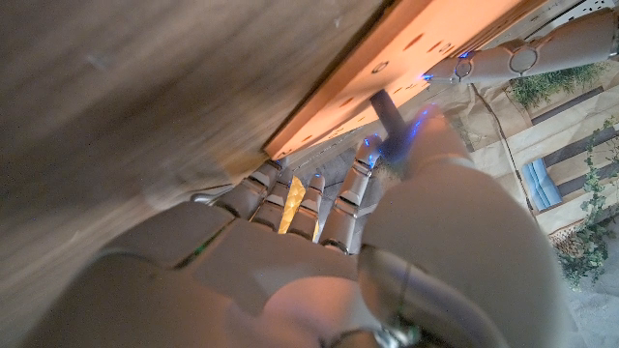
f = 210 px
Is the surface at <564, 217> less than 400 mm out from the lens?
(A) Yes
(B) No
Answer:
(B) No
